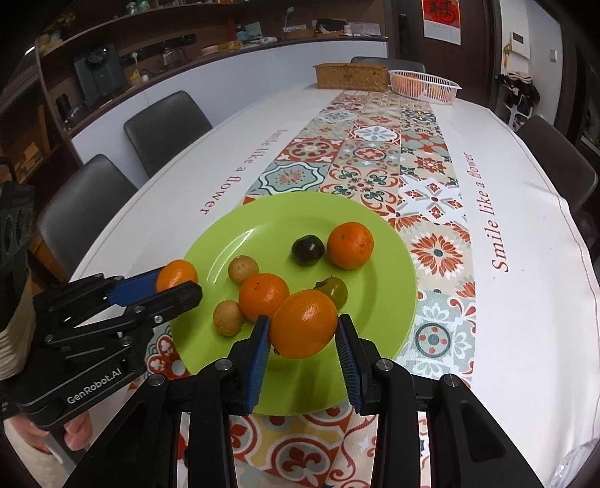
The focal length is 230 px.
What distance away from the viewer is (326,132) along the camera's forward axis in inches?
15.89

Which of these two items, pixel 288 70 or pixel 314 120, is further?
pixel 288 70

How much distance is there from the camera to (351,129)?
1.326ft

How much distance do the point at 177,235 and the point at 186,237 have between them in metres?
0.02

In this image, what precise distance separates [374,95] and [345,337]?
757 mm

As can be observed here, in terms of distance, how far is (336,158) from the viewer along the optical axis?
13.15 inches

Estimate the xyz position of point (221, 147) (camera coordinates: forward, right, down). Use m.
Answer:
(0.440, -0.179, -0.242)

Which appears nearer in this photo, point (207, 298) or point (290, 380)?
point (290, 380)

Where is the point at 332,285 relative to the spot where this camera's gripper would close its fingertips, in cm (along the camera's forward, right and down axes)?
(3.9, 2.0, -1.7)

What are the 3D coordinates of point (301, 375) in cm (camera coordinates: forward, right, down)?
(14.7, -0.2, 8.2)

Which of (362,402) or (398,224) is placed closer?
(362,402)

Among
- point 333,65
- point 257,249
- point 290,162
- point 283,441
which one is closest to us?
point 283,441

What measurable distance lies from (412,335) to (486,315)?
0.265ft

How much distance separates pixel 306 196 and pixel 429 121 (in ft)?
1.41

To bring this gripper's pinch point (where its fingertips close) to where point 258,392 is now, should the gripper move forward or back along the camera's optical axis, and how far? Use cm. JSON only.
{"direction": "back", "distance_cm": 5.1}

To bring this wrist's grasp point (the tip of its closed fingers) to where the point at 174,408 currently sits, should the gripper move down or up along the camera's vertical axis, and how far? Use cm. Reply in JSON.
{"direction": "down", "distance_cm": 1.8}

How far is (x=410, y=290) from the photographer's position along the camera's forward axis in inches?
6.53

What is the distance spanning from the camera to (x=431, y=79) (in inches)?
23.12

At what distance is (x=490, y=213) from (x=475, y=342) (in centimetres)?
18.5

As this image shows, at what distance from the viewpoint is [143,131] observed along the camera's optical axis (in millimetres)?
656

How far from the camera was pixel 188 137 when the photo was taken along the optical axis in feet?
2.71

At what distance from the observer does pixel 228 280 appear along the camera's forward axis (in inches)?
8.40

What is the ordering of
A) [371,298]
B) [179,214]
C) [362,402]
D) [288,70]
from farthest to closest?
[288,70] → [179,214] → [371,298] → [362,402]

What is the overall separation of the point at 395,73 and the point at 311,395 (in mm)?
934

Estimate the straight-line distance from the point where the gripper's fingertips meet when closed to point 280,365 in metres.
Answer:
0.05

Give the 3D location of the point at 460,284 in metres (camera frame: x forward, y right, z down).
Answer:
(0.182, 0.148, 0.025)

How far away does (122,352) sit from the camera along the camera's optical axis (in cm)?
7.0
